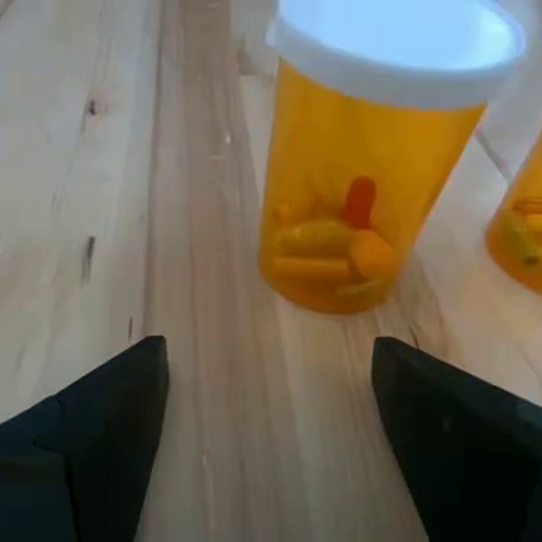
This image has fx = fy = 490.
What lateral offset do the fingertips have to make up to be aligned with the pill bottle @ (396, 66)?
My estimate is 1.6 cm to the right.
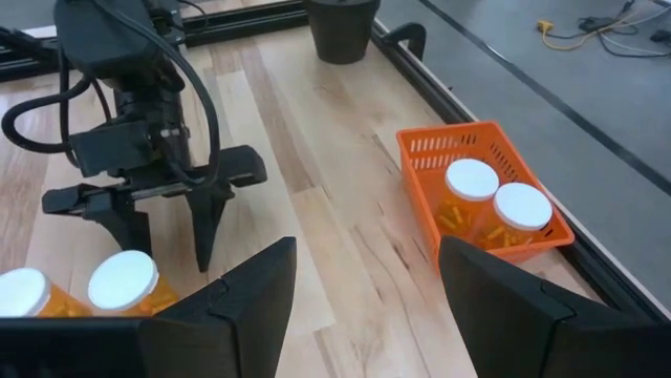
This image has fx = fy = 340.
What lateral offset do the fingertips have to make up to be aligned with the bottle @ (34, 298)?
My estimate is 22.1 cm to the left.
